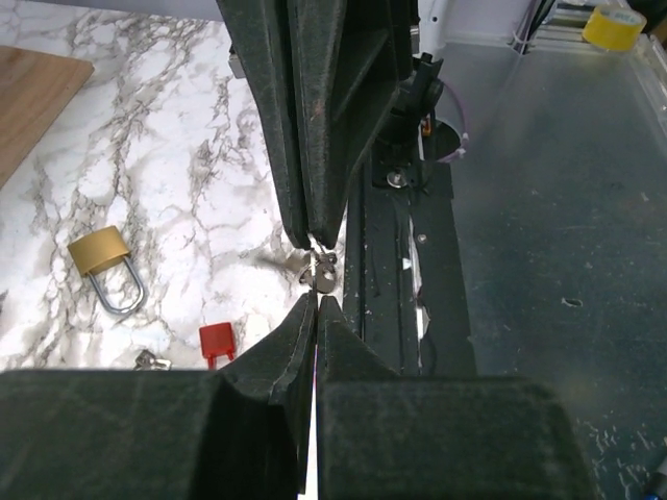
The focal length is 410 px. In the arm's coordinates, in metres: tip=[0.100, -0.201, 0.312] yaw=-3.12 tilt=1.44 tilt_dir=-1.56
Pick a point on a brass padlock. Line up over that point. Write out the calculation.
Brass padlock: at (100, 250)
Where the gripper would land: (316, 436)
Error right in the picture ≈ -0.252 m
Error up in the picture ≈ 0.191 m
Picture right, in the arm's axes = (cos(yaw), sin(yaw)) = (cos(-3.12), sin(-3.12)) = (-1.000, -0.022)
Picture up, in the arm's axes = (-sin(yaw), cos(yaw)) = (0.022, -1.000)
Move = error right × picture right + error up × picture up = -0.252 × (-1.000, -0.022) + 0.191 × (0.022, -1.000) = (0.256, -0.185) m
Target = tip + move = (0.100, -0.201) + (0.256, -0.185) = (0.356, -0.386) m
Length of the move = √(0.256² + (-0.185)²) = 0.316 m
Lined up before the move (within 0.02 m)? 0.316 ≥ 0.02, so no
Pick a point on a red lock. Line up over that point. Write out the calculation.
Red lock: at (216, 338)
Where the gripper would land: (316, 436)
Error right in the picture ≈ -0.106 m
Error up in the picture ≈ 0.090 m
Picture right, in the arm's axes = (cos(yaw), sin(yaw)) = (cos(-3.12), sin(-3.12)) = (-1.000, -0.022)
Picture up, in the arm's axes = (-sin(yaw), cos(yaw)) = (0.022, -1.000)
Move = error right × picture right + error up × picture up = -0.106 × (-1.000, -0.022) + 0.090 × (0.022, -1.000) = (0.108, -0.088) m
Target = tip + move = (0.100, -0.201) + (0.108, -0.088) = (0.208, -0.289) m
Length of the move = √(0.108² + (-0.088)²) = 0.139 m
Lined up before the move (within 0.02 m)? 0.139 ≥ 0.02, so no
